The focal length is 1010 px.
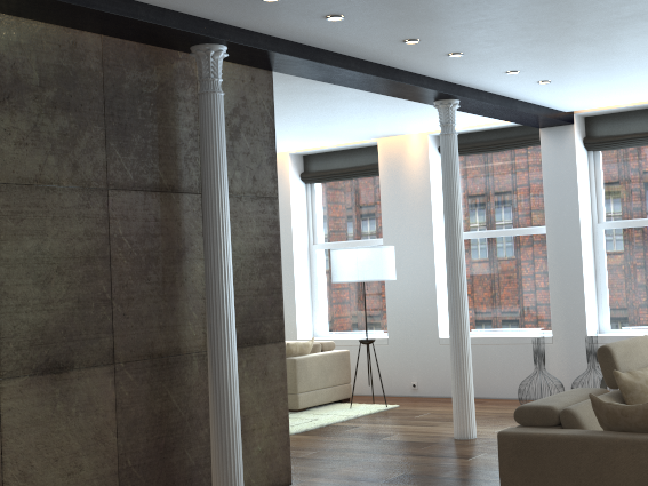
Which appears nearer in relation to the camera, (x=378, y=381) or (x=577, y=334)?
(x=577, y=334)

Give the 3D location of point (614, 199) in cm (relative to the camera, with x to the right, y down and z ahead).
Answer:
(308, -46, 1057)

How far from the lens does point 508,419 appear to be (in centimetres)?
952

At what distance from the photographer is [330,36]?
6.59 meters

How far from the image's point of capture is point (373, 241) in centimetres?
1238

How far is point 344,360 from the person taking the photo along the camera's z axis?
1151 centimetres

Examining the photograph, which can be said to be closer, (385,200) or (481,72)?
(481,72)

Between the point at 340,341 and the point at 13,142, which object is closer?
the point at 13,142

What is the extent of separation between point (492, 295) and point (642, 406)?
21.6 feet

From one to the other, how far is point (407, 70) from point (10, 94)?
10.9 feet

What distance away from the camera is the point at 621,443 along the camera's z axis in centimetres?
481

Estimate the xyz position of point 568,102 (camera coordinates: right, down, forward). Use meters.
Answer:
(2.37, -1.36, 9.66)

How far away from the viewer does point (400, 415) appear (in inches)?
402

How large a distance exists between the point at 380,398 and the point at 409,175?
8.51ft

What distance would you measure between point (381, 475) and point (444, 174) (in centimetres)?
272

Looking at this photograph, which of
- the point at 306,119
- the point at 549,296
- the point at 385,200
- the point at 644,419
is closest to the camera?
the point at 644,419

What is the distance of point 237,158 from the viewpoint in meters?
6.85

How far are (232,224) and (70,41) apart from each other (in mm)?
1629

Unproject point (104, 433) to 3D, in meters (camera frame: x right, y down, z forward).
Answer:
(-1.23, 1.07, 5.83)

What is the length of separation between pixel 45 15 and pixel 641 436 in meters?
3.74

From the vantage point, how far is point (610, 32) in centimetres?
678

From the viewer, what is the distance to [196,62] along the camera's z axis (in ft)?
21.6

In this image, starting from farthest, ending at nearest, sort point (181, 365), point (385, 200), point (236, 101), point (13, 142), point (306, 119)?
1. point (385, 200)
2. point (306, 119)
3. point (236, 101)
4. point (181, 365)
5. point (13, 142)
